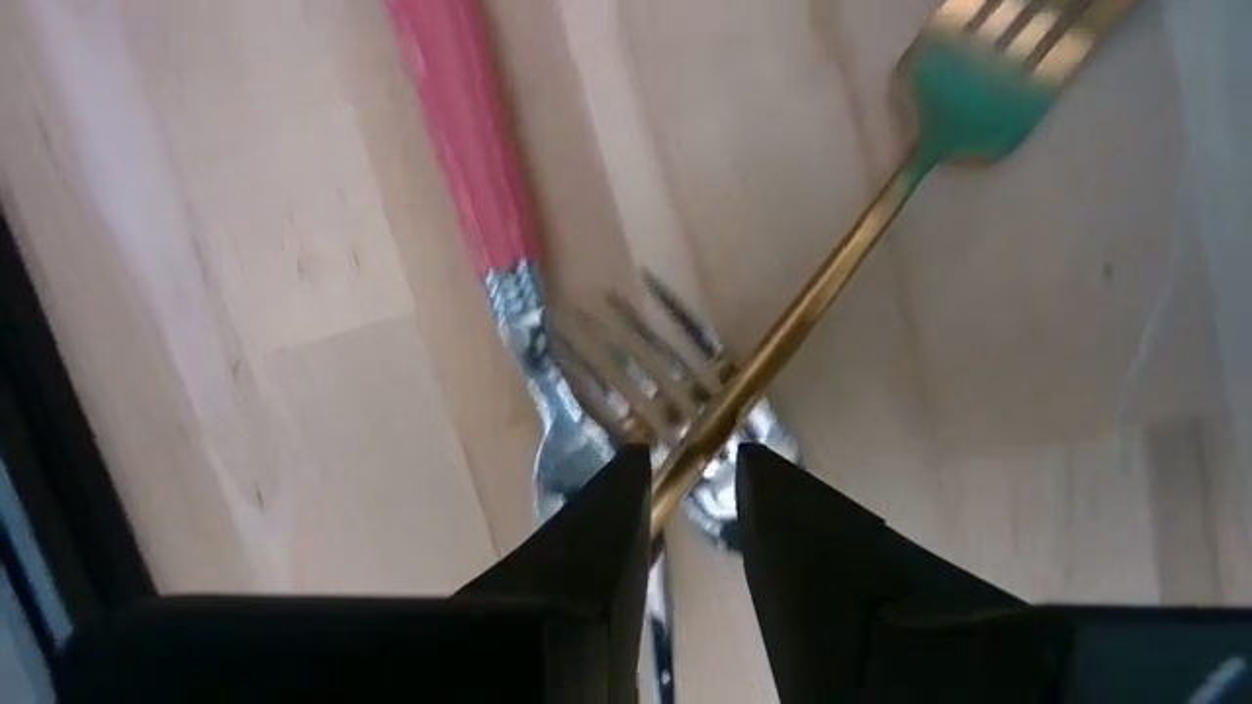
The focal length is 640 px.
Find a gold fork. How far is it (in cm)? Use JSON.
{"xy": [998, 51], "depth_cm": 10.4}
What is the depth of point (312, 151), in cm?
13.4
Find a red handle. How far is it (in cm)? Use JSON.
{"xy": [472, 157], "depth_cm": 12.2}
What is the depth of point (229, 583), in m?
0.16
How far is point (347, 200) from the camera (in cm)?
13.4
